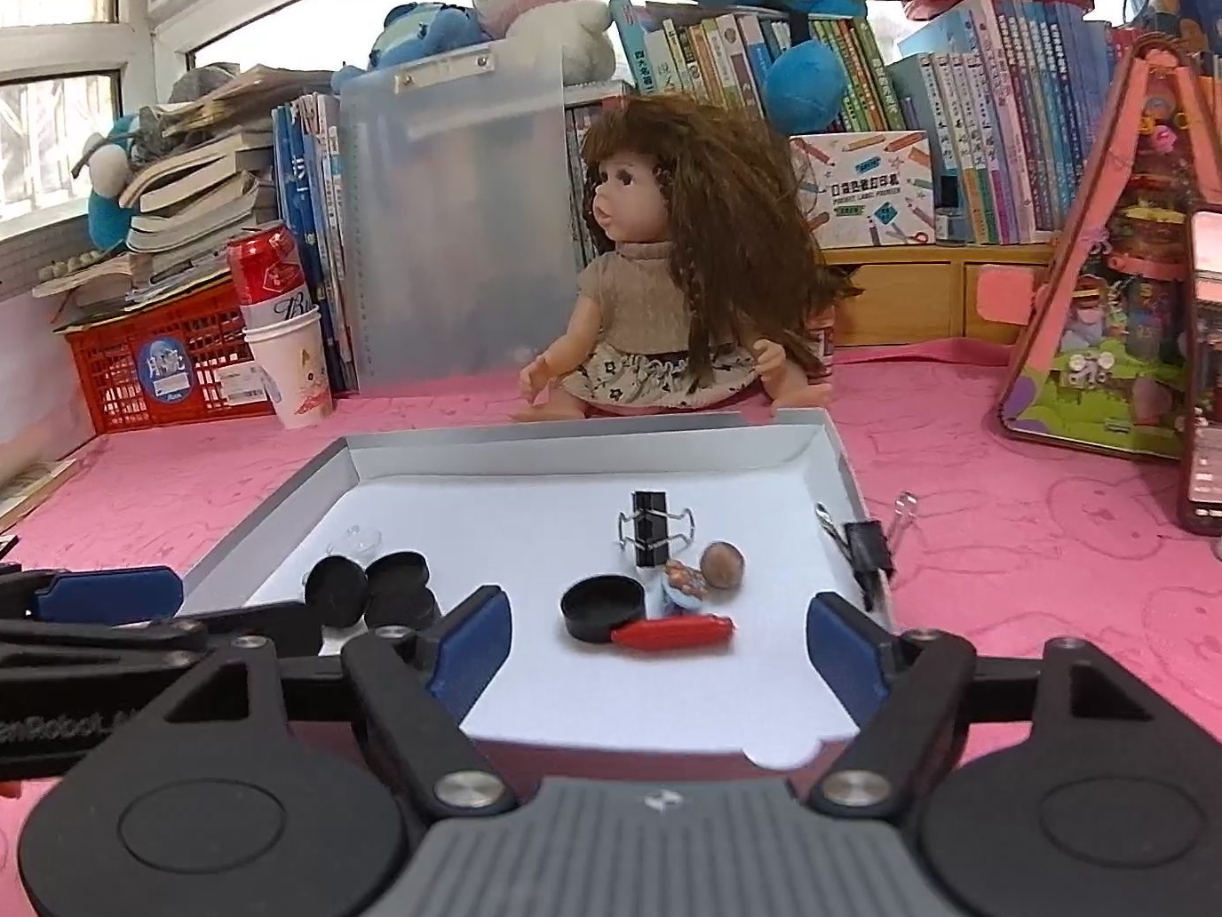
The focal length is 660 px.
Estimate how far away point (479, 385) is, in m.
0.565
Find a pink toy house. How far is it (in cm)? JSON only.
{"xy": [1136, 275], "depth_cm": 30.6}
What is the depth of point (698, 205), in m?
0.404
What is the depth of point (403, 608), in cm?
26.3
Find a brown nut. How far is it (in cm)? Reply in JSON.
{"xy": [725, 565], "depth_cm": 26.9}
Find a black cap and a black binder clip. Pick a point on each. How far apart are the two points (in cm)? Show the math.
Black cap: pixel (605, 608), depth ≈ 25.5 cm
Black binder clip: pixel (652, 528), depth ≈ 28.7 cm
Gap across the image ≈ 3.3 cm
Depth gap = 28.7 - 25.5 = 3.2 cm
Total distance = sqrt(gap across the image^2 + depth gap^2) = sqrt(3.3^2 + 3.2^2) = 4.6 cm
